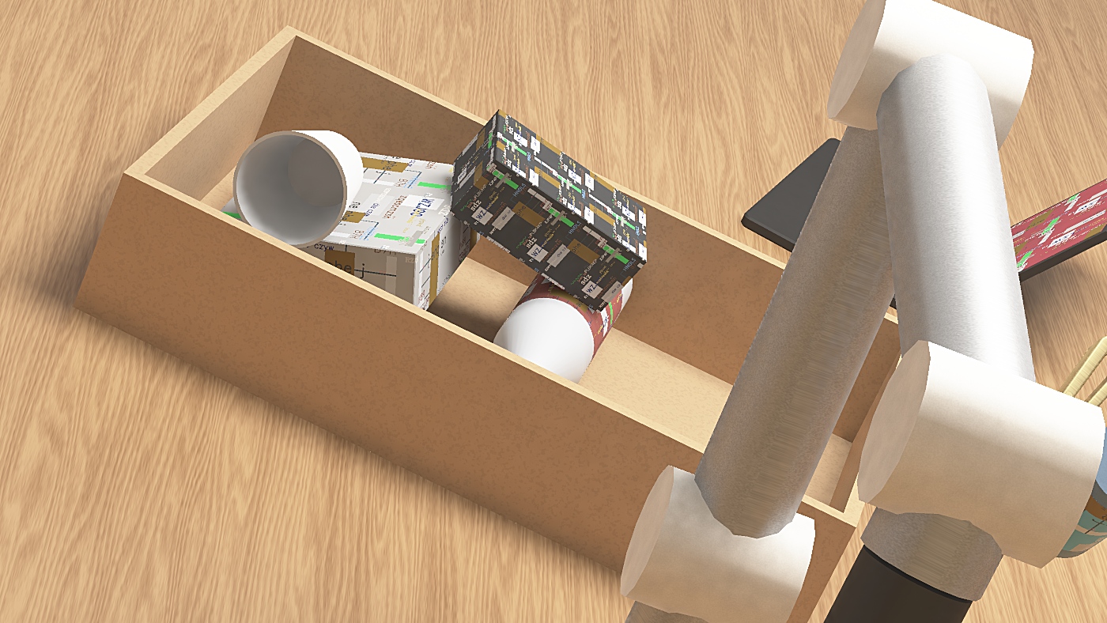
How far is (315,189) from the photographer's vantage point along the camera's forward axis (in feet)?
8.371

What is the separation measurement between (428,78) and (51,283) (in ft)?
2.354

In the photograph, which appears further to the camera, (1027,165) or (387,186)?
(1027,165)

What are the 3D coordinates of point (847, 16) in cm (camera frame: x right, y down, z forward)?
(34.0, -34.2, 375.2)

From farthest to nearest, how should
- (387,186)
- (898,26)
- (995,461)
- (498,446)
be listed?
(387,186) → (498,446) → (898,26) → (995,461)

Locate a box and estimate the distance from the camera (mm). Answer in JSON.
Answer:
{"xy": [549, 211], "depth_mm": 2569}

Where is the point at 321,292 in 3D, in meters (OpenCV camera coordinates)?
(-0.172, -0.014, 2.396)

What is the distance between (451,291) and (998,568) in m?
0.509

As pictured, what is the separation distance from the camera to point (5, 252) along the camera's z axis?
2.481 m

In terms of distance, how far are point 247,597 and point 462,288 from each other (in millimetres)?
589

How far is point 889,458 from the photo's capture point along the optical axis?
5.610ft

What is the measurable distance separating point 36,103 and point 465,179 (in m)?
0.396

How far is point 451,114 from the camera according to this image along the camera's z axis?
274.2 cm

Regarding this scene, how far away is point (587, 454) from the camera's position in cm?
239.3

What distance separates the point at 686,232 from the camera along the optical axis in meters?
2.731

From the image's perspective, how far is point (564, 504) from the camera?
2412 millimetres

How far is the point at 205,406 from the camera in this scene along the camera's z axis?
239.6cm

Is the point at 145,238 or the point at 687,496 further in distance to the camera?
the point at 145,238
